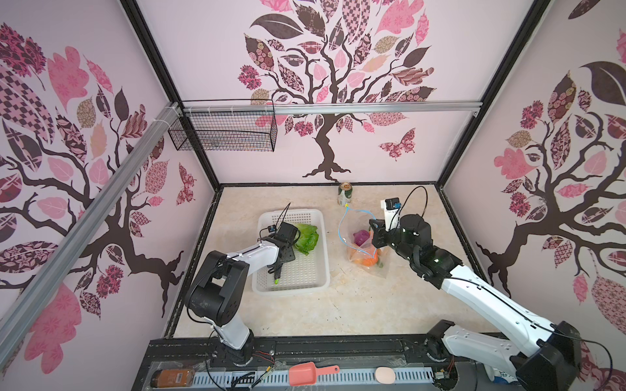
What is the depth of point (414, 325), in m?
0.813
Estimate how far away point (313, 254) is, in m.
0.978
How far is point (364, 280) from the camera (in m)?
0.914
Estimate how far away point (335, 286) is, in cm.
90.1
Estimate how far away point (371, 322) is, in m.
0.824
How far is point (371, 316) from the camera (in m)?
0.831
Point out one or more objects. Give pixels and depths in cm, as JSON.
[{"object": "green beverage can", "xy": [347, 186], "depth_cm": 107.5}]
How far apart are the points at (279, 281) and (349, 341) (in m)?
0.324
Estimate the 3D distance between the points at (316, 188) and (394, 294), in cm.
62.4
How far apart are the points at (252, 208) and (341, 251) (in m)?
0.480
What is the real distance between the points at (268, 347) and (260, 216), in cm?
47.8
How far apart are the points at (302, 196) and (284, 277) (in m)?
0.434
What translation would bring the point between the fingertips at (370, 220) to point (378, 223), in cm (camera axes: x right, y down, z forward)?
0.9, 0.3, -6.4
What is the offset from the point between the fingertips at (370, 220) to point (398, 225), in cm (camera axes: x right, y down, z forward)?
6.2, 0.8, -8.6
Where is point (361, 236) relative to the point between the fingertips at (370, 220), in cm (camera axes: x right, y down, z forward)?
-0.4, 6.9, 14.7
